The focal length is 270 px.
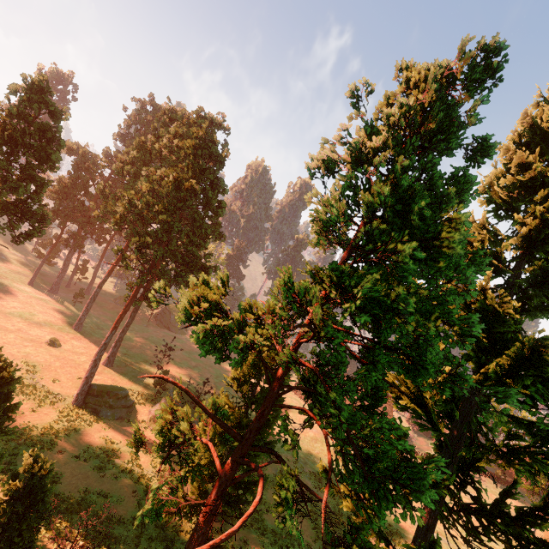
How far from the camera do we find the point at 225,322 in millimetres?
7480

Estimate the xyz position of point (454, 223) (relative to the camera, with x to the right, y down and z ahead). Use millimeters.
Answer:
(4061, -1153, 6203)

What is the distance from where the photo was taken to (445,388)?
22.7 feet

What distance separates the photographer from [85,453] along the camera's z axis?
21.8 metres

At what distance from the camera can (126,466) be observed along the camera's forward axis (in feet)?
72.4

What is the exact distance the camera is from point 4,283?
42531mm

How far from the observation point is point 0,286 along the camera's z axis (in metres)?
40.7

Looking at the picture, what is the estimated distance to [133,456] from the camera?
23688mm

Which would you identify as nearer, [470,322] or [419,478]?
[419,478]

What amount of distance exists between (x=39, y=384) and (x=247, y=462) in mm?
29872

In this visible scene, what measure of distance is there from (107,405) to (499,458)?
101ft

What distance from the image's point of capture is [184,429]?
7.80m

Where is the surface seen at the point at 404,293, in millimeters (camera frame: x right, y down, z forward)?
(2467, 366, 5211)

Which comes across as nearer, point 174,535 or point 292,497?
point 292,497

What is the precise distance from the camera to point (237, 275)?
79.7 m

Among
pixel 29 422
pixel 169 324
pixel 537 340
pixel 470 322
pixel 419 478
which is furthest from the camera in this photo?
pixel 169 324

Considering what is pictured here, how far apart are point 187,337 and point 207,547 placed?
61954mm

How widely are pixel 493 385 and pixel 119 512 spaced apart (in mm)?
22991

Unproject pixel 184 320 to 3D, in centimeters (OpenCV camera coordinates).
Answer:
(-263, 134, 799)

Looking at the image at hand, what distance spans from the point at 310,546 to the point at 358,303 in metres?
27.9

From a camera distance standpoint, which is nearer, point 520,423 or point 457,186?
point 457,186

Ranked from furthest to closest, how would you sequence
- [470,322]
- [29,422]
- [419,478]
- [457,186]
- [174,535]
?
1. [29,422]
2. [174,535]
3. [457,186]
4. [470,322]
5. [419,478]

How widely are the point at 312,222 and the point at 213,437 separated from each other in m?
15.1
